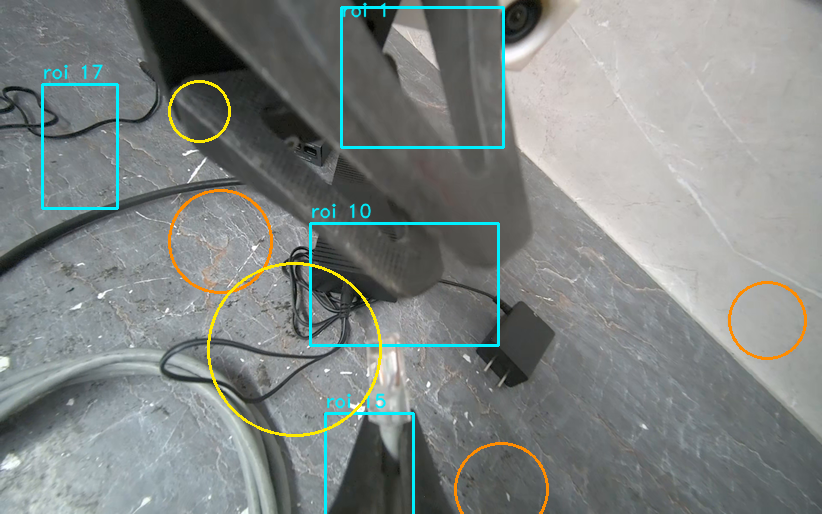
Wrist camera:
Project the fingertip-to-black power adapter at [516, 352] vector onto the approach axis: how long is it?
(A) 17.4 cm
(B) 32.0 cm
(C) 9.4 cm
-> C
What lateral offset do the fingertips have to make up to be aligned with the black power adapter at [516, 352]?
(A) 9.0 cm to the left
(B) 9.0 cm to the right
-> B
